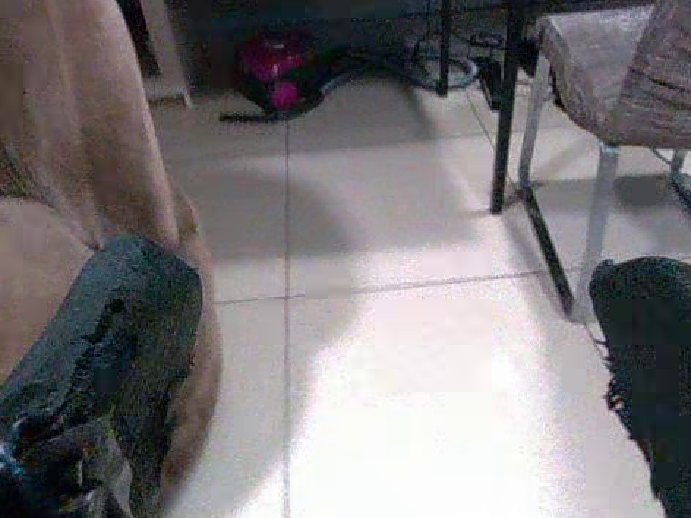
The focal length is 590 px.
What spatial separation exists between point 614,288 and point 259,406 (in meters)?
0.993

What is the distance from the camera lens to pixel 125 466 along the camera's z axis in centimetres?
7.0

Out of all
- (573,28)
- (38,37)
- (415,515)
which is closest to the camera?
(38,37)

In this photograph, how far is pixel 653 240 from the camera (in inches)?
49.27

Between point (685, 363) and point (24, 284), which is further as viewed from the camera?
point (24, 284)

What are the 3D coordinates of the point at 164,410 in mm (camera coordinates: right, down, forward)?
(-24, 20, 80)

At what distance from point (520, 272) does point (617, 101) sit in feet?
1.519

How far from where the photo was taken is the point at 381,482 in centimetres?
92.3

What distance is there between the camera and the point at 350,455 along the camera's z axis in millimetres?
959

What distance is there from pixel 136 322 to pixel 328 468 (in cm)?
92.5

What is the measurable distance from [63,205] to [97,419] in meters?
0.768

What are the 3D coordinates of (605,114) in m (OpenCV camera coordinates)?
(0.385, -0.213, 0.862)

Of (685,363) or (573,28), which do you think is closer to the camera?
(685,363)

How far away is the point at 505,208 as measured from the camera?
1374mm

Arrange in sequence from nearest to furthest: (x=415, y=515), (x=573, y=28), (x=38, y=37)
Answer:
(x=38, y=37) < (x=415, y=515) < (x=573, y=28)

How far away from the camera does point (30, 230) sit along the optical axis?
32.19 inches

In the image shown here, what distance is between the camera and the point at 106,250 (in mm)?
87

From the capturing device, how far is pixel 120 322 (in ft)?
0.244

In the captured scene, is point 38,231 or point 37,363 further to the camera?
point 38,231

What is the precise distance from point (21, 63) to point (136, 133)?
19.6 centimetres

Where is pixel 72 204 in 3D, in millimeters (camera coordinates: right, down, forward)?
(-336, -68, 730)

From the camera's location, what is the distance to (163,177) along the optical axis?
72.3 cm

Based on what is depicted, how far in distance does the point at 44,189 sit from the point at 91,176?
0.154 metres
